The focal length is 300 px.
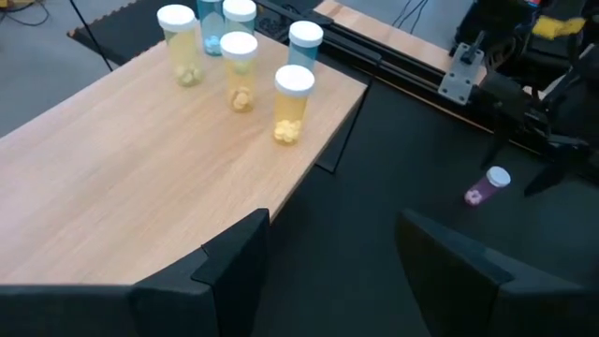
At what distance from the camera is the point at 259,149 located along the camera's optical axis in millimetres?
244

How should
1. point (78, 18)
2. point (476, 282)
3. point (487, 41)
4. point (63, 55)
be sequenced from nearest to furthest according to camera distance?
point (476, 282), point (487, 41), point (63, 55), point (78, 18)

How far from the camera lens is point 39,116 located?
23.0cm

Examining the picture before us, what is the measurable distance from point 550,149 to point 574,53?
15.9 centimetres

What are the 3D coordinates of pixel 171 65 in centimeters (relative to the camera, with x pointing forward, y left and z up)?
(28.2, 12.2, 9.8)

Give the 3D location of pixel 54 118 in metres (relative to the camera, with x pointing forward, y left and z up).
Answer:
(0.231, 0.191, 0.041)

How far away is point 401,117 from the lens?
493 millimetres

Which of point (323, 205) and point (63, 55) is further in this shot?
point (63, 55)

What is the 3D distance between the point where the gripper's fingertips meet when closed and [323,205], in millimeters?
279

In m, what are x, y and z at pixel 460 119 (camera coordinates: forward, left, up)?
(0.511, -0.270, 0.088)

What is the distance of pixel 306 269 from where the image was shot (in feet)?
1.115

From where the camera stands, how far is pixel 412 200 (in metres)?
0.408

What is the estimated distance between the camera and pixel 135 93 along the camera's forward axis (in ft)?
0.843

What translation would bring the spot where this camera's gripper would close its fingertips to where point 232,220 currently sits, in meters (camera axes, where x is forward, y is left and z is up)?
(0.098, 0.057, -0.015)

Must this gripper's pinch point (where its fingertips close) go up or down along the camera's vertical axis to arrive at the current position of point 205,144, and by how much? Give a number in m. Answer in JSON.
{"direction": "up", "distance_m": 0.040}

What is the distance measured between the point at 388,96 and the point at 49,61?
6.455 feet

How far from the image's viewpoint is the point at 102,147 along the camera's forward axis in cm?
22.4

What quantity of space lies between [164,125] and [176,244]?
0.102 meters

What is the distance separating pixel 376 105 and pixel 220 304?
48.1 cm

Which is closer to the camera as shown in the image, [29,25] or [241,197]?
[241,197]

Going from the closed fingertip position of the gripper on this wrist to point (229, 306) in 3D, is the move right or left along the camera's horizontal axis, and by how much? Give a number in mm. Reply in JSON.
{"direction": "left", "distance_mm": 26}

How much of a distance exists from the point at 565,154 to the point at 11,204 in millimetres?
505

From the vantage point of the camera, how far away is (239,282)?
7.3 cm

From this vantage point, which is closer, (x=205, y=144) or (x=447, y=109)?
(x=205, y=144)

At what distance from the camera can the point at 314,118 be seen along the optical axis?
0.270 metres

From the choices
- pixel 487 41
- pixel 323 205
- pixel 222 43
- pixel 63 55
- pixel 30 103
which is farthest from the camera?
pixel 63 55

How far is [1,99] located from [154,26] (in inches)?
35.69
